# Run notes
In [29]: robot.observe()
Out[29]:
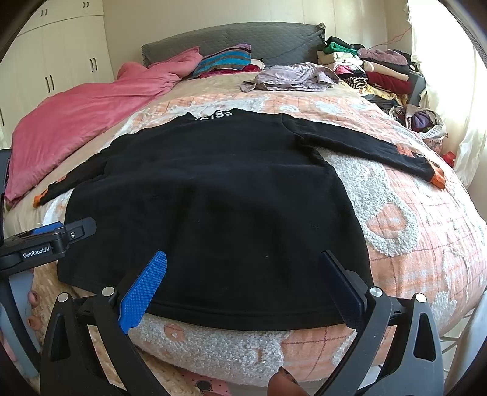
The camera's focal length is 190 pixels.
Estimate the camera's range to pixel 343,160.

0.258 m

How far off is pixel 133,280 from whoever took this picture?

0.072 m

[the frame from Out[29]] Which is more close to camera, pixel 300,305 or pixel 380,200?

pixel 300,305

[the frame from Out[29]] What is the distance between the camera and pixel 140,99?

0.820 m

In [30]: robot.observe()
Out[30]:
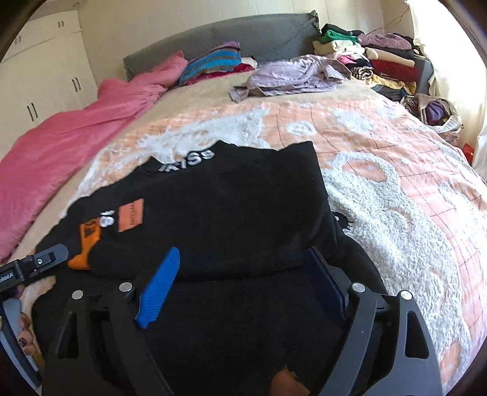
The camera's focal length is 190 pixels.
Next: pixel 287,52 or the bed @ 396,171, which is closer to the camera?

the bed @ 396,171

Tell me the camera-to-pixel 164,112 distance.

0.712 m

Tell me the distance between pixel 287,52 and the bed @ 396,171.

1.790 m

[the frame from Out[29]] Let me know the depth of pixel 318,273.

0.148 m

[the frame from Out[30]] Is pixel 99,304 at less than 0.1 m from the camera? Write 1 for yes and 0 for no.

1

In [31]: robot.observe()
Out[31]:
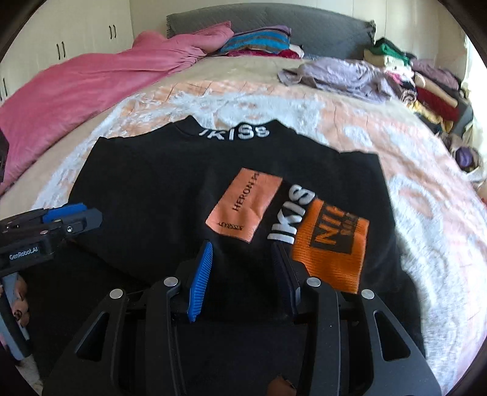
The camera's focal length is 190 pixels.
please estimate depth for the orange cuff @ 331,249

0.113 m

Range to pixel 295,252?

0.118 m

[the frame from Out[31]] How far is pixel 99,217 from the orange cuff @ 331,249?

0.188 m

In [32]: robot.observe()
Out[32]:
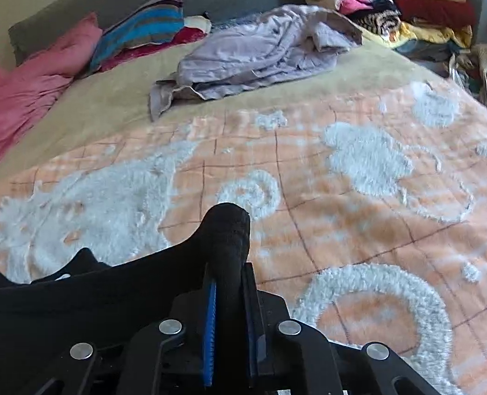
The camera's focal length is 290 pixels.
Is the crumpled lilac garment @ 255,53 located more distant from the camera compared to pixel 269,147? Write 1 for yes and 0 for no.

1

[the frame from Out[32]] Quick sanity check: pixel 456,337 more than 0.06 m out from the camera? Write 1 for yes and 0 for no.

1

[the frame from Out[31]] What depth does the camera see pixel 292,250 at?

0.119 m

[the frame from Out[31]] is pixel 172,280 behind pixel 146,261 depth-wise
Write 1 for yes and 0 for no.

0

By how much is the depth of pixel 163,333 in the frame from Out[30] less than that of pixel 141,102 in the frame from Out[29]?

0.725 m

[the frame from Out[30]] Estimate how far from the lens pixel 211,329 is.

0.113 m

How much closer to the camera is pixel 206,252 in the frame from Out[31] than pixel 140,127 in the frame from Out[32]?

0.360 m

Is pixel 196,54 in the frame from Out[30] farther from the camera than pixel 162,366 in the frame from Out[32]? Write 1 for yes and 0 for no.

1

